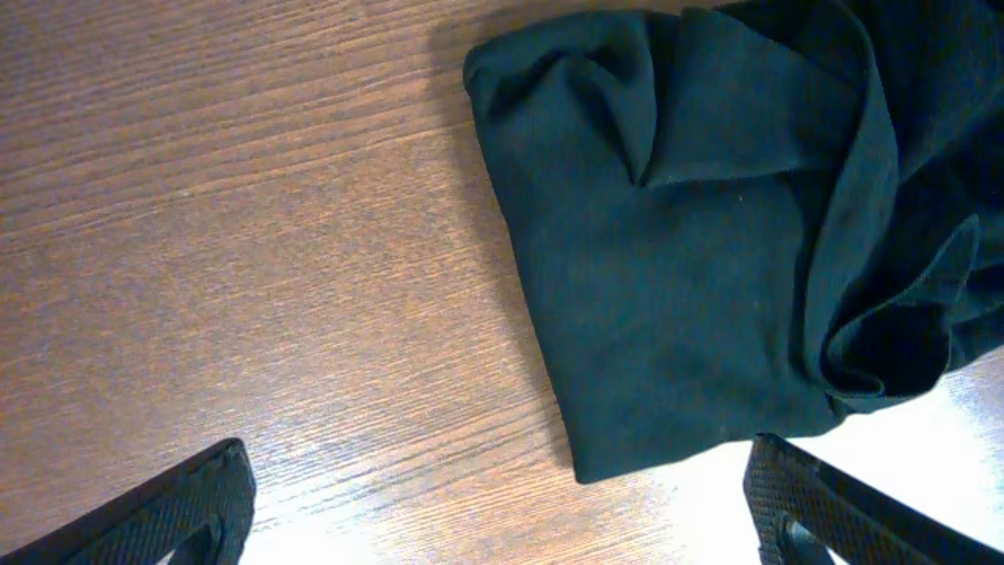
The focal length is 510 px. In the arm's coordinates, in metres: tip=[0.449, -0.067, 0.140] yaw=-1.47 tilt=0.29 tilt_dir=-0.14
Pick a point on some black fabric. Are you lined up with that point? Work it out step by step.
Black fabric: at (744, 151)
Going straight down, the gripper lands at: (478, 298)
Error right in the picture: about 0.114 m
Error up in the picture: about 0.069 m
Picture right, in the arm's axes = (cos(yaw), sin(yaw)) = (cos(-1.47), sin(-1.47)) = (0.101, -0.995)
Picture up, in the arm's axes = (-sin(yaw), cos(yaw)) = (0.995, 0.101)
Move = error right * picture right + error up * picture up = 0.114 * (0.101, -0.995) + 0.069 * (0.995, 0.101) = (0.080, -0.106) m
New position = tip + move = (0.449, -0.067) + (0.080, -0.106) = (0.529, -0.173) m
Distance to move = sqrt(0.080^2 + (-0.106)^2) = 0.133 m
Lined up (within 0.02 m)? 0.133 >= 0.02, so no
